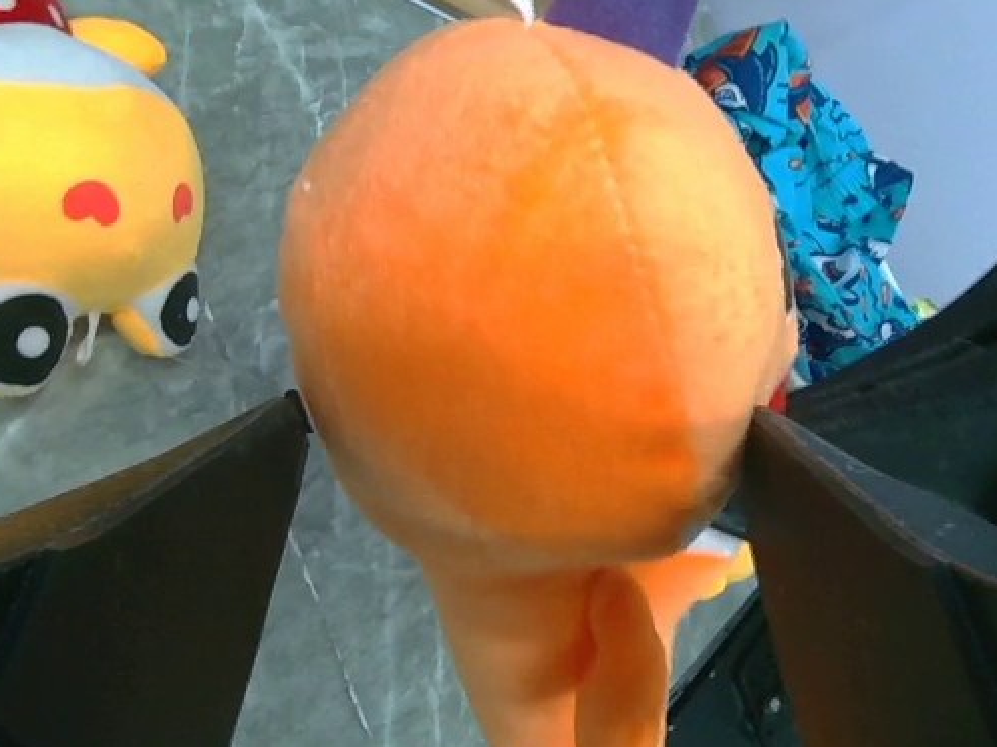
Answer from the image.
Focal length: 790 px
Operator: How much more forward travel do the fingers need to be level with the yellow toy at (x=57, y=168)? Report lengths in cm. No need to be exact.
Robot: 10 cm
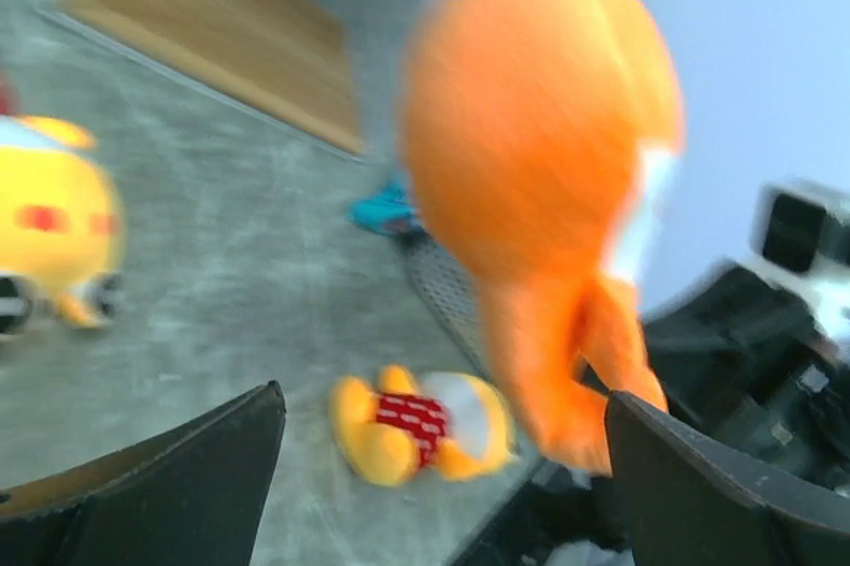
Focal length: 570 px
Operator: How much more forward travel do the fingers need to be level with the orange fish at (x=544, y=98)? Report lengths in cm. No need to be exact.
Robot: 8 cm
